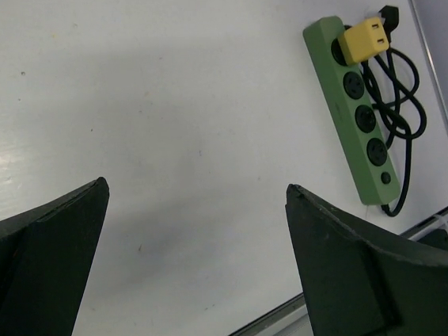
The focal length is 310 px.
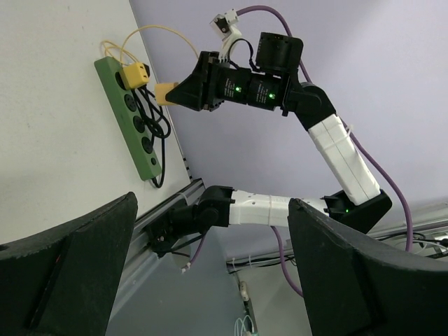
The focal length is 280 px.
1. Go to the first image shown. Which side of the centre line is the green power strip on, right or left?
right
